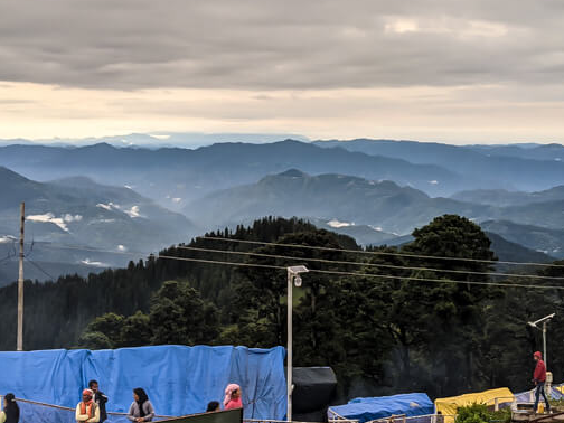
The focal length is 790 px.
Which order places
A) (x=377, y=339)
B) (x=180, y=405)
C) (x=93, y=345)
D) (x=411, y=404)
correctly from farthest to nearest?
(x=93, y=345) > (x=377, y=339) > (x=411, y=404) > (x=180, y=405)

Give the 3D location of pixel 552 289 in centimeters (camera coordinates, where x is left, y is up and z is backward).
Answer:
(-2541, -732, -7379)

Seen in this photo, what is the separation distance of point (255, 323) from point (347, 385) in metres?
8.63

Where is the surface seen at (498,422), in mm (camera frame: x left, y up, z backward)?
(-6365, -6184, -23346)

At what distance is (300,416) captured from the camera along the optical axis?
32509 millimetres

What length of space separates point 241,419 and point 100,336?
2405 inches

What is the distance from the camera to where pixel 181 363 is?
24.1 metres

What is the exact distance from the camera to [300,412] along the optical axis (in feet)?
107

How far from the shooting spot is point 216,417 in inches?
481

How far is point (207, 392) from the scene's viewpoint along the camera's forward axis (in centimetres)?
2410

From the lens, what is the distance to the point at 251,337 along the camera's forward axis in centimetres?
5738

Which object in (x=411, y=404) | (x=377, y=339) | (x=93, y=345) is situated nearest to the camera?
(x=411, y=404)

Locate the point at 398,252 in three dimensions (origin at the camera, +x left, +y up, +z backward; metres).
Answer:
(-9.83, -3.43, -66.08)

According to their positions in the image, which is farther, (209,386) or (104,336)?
(104,336)

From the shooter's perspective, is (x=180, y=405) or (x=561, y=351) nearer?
(x=180, y=405)

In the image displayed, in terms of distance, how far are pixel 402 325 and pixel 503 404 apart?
24.8 metres

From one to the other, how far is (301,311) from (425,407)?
21064 millimetres

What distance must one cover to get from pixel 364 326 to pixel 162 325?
1686 centimetres

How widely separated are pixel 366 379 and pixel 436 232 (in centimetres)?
1287

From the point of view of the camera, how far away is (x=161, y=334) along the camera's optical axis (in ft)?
211

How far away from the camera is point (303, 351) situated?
56982mm

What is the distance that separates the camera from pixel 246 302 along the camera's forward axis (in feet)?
204

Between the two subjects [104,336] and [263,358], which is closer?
[263,358]
